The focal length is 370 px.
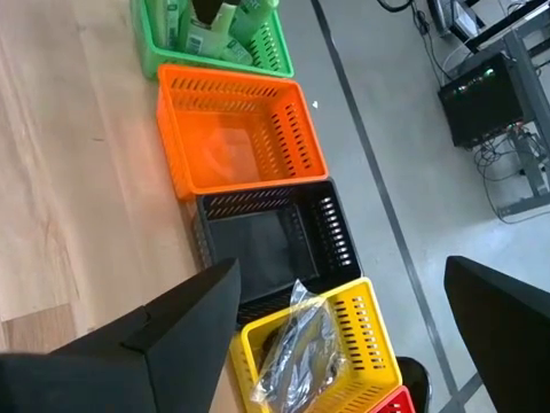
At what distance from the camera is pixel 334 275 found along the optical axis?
388mm

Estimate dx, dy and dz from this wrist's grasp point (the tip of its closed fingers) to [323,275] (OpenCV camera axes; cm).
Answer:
(3.1, 5.6, 29.0)

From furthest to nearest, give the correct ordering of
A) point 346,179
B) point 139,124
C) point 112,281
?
point 346,179, point 139,124, point 112,281

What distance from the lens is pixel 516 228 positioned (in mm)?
2724

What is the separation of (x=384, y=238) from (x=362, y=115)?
27.25 inches

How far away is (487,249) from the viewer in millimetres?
2373

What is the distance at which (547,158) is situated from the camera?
260.2cm

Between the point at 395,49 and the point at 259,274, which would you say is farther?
the point at 395,49

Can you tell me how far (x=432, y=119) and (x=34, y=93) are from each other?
8.342 ft

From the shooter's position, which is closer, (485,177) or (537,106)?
(537,106)

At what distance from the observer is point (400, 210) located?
76.50 inches

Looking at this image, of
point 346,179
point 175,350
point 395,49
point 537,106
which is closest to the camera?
point 175,350

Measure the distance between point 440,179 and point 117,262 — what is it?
2321 mm

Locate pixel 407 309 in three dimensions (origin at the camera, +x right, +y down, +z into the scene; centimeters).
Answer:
(64.7, 50.1, 174.7)

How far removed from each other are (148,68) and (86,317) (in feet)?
0.71

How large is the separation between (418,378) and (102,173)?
0.38 meters

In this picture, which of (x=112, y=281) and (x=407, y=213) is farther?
(x=407, y=213)

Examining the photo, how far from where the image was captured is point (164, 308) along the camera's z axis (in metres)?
0.07

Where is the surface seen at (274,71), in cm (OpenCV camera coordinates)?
(0.0, -13.9, 38.3)

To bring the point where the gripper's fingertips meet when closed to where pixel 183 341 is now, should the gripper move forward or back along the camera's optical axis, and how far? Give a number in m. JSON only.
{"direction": "back", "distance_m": 0.036}

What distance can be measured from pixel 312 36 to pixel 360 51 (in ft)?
1.27

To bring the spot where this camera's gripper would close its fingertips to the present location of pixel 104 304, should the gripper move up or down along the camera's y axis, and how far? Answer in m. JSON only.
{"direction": "down", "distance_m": 0.055}

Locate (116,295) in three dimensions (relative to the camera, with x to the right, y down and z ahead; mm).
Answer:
(-120, 68, 295)

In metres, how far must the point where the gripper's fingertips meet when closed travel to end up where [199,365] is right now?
0.05

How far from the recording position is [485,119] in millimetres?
2322

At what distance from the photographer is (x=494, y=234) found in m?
2.49

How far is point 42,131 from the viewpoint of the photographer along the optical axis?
30.3 cm
